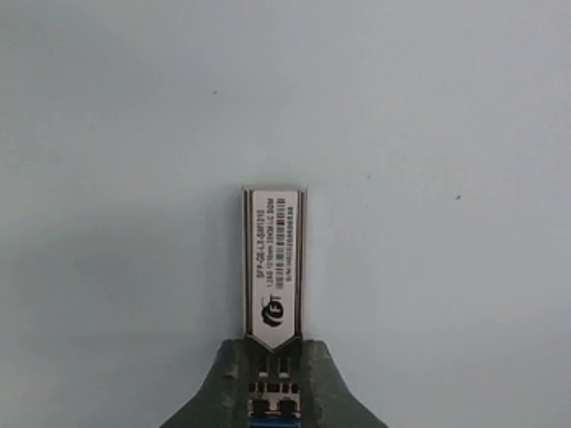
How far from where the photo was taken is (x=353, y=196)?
0.440 ft

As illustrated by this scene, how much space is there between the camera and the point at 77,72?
0.125 m

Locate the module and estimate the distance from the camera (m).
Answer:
(274, 261), 0.132 m

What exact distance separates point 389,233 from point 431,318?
0.023 metres

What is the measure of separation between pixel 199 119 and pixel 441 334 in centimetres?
7.2

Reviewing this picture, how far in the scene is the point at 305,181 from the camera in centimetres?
13.3

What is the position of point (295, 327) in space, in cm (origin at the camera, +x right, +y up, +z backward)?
(0.2, -2.5, -13.7)

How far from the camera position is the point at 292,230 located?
130mm

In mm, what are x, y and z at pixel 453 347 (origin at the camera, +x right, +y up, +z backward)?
(39, -31, -146)

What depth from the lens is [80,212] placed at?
133 millimetres

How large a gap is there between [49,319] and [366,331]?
7.2cm

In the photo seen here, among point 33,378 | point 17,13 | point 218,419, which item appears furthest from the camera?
point 33,378

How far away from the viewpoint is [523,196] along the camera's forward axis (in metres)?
0.135

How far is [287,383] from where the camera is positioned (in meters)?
0.140

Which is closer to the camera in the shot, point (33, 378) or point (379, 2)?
point (379, 2)

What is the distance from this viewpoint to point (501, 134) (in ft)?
0.430

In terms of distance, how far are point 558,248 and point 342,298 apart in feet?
0.160
